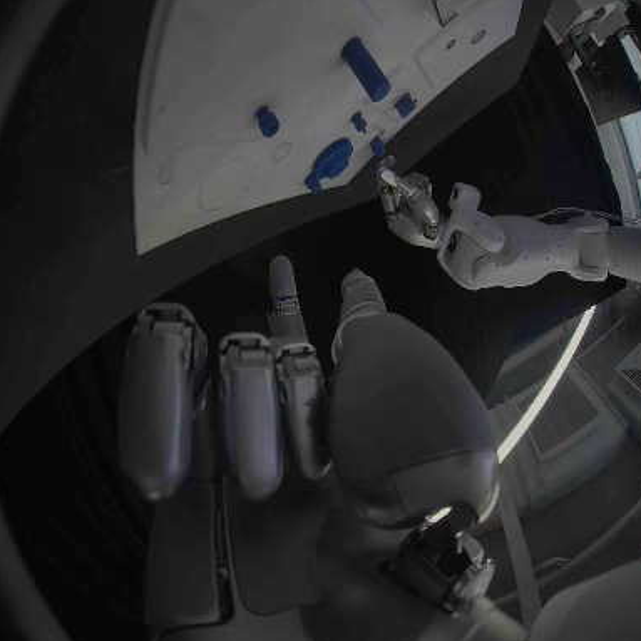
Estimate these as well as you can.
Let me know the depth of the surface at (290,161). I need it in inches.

9.1 in

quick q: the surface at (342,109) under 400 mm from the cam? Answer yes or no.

Yes

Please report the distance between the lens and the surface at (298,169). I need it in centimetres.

25.9 cm

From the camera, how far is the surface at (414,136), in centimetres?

40.3 cm

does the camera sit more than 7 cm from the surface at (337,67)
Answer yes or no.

Yes

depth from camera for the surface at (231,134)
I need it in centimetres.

12.7 cm

